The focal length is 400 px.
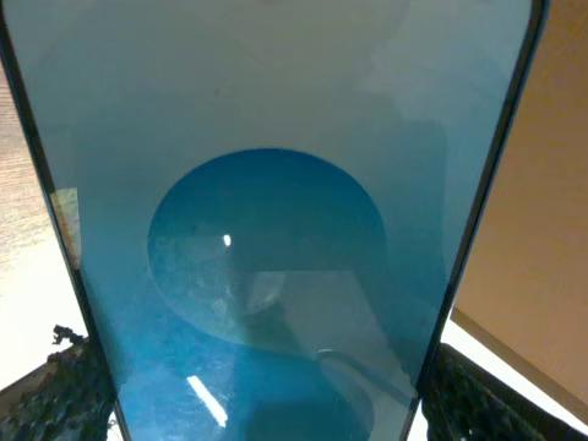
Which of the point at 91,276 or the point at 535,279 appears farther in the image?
the point at 535,279

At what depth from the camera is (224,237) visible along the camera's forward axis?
7.5cm

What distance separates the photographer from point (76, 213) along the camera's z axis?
7.0 centimetres

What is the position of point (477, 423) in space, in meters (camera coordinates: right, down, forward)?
(0.032, 0.035, 0.070)

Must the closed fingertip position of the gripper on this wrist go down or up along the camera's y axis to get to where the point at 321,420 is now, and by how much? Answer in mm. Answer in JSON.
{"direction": "down", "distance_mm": 18}

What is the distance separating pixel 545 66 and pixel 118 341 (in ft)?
2.60

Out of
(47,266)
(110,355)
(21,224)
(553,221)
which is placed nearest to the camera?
(110,355)

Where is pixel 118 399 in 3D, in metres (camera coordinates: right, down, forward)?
(-0.041, 0.042, 0.091)

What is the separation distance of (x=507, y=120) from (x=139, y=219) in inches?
2.63

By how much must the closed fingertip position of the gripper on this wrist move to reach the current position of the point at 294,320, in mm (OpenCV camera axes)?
(6, -12, -9)

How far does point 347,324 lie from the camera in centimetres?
8.8

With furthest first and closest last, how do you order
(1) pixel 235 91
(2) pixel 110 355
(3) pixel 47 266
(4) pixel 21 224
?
(3) pixel 47 266 > (4) pixel 21 224 > (2) pixel 110 355 > (1) pixel 235 91

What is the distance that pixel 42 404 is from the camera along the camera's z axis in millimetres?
67

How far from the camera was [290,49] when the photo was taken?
2.40 inches

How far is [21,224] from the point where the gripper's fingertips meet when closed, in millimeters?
254

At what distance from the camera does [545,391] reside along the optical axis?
799 mm

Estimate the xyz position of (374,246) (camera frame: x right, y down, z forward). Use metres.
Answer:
(0.016, 0.005, 0.079)

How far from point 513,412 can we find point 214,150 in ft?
0.21

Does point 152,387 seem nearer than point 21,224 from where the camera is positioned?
Yes

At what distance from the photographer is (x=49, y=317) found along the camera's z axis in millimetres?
336

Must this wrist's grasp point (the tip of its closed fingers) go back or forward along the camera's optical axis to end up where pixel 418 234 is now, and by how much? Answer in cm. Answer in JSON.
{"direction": "back", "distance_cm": 1.7}

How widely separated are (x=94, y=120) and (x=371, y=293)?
62mm

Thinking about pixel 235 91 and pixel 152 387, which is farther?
pixel 152 387

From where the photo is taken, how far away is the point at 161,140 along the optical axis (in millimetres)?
66

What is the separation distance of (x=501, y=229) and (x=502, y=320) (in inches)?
7.47

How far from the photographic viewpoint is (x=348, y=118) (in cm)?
6.6

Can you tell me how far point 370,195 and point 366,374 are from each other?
0.05 metres
